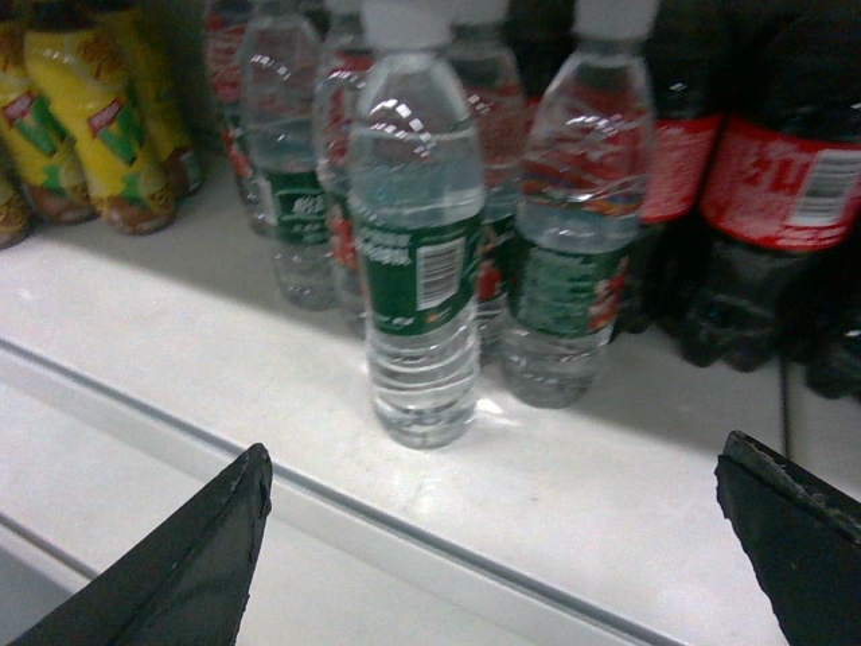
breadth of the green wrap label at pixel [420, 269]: 0.05 m
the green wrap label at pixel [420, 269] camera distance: 0.23 m
